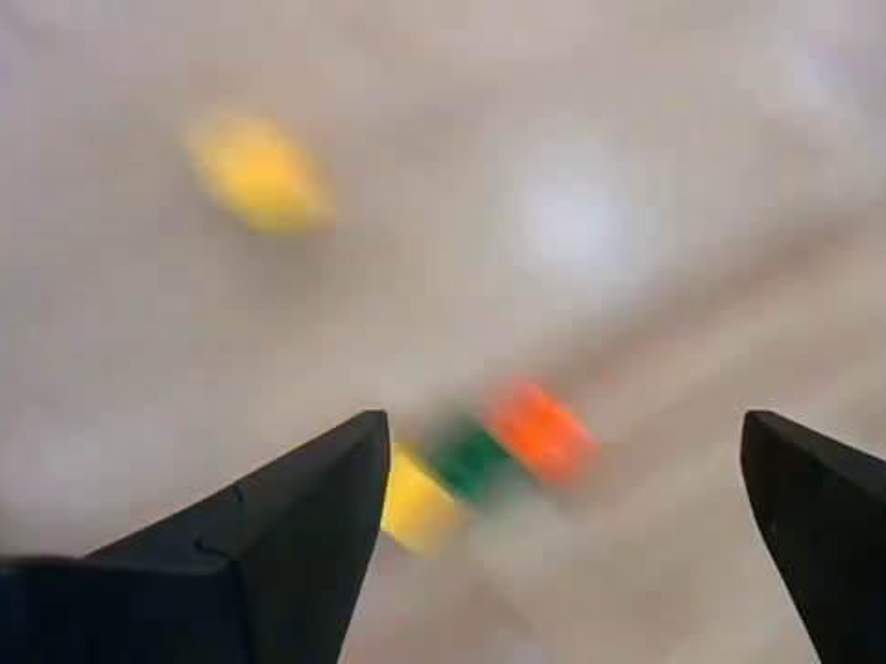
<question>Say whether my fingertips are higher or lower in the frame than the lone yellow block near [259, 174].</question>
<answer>lower</answer>
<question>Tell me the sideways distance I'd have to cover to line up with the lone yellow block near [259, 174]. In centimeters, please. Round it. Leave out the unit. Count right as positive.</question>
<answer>-12</answer>
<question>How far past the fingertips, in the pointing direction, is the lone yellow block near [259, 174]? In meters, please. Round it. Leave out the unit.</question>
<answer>0.17</answer>
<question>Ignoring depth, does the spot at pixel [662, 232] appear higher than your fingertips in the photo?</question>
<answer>yes</answer>
